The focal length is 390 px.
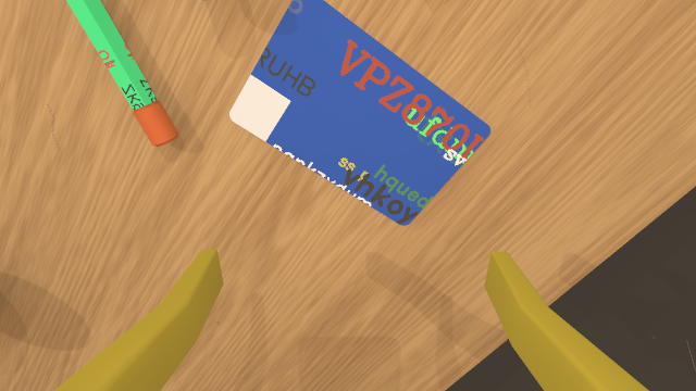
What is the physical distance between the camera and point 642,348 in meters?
0.433

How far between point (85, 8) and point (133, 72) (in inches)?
0.86

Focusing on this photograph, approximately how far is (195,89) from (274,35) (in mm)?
36

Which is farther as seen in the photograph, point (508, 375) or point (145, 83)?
point (508, 375)

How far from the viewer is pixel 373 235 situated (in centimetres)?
17.2

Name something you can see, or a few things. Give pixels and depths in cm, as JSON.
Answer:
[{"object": "card", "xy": [356, 112], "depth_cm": 14.6}]

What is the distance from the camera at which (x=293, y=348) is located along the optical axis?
20.6 cm

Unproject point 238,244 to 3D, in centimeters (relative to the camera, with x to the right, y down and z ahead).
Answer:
(-4.9, 2.2, 17.5)

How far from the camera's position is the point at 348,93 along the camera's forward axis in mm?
143

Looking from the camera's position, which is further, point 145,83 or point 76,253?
point 76,253

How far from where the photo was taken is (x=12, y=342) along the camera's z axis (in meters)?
0.205

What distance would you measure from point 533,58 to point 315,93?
0.256 ft

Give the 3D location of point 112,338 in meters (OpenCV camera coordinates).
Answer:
(-0.122, 0.074, 0.203)

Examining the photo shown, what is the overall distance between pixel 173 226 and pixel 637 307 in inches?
20.48

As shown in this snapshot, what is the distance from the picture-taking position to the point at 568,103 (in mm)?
145

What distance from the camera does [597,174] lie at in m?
0.158

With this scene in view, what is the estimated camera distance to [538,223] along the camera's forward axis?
0.169 meters

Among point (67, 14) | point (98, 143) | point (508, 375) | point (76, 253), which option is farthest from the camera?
point (508, 375)
